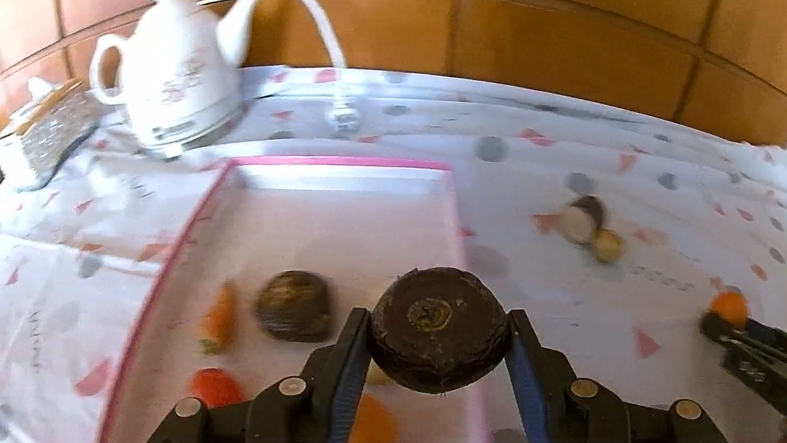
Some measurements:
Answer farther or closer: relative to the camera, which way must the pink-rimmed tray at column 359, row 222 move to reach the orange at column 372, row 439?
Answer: Closer.
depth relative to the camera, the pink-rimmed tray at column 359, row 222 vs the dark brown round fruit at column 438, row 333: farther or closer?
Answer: Farther.
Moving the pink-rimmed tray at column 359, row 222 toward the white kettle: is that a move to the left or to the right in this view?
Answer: Left.
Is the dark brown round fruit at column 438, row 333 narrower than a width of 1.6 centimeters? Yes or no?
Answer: No.
